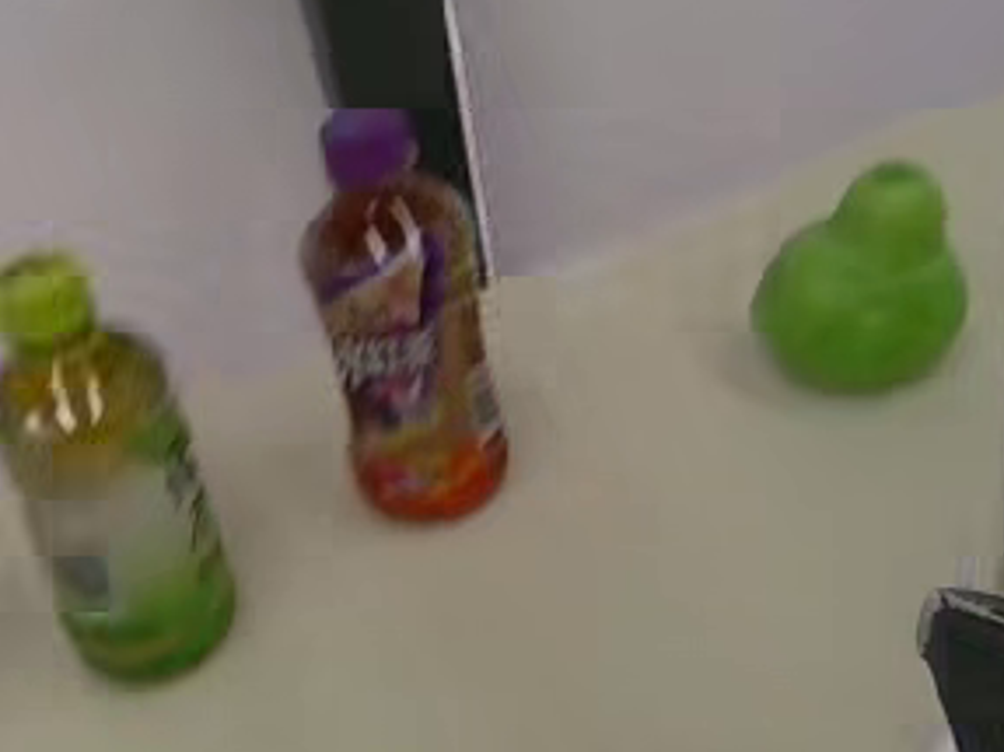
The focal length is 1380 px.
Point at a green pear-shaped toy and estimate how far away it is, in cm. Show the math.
Location: (858, 288)
Endpoints: (786, 372), (947, 227)
Size in pixels = sqrt((947 - 786)^2 + (372 - 227)^2) = 217 px
Physical size: about 7.8 cm
Distance = focal length * physical size / size in pixels = 1380 * 7.8 / 217 = 49.6 cm
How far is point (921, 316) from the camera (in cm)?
51.2
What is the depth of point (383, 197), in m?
0.465
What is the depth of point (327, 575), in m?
0.524
